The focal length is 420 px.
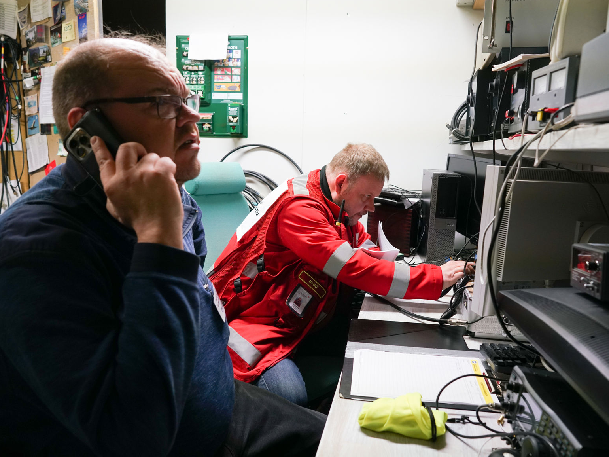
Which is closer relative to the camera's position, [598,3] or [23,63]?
[598,3]

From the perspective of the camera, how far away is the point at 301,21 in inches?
109

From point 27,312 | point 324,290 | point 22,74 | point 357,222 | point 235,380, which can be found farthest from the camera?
point 22,74

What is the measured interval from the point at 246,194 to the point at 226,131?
0.45 m

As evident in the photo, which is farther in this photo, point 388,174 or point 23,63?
point 23,63

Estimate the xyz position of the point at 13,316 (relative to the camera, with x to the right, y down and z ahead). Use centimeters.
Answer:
(-42, 13, 63)

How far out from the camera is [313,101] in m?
2.84

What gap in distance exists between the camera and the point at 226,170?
2.19 metres

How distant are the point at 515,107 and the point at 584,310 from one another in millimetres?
865

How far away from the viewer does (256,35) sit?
112 inches

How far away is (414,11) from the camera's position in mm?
2627

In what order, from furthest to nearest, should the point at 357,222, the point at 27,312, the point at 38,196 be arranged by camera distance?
the point at 357,222 → the point at 38,196 → the point at 27,312

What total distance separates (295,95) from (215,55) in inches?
23.6

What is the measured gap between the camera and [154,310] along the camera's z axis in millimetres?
640

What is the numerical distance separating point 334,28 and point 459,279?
196 cm

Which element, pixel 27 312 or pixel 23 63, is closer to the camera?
pixel 27 312

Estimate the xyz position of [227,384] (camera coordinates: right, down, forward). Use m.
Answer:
(-0.18, 0.37, 1.00)

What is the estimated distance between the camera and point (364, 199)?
5.73 ft

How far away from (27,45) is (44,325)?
2.45 m

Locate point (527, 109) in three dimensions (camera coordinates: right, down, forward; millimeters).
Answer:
(531, -283, 970)

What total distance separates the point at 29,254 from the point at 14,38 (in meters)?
2.46

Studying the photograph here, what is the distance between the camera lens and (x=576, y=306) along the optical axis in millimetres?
625

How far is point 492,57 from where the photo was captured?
1705mm
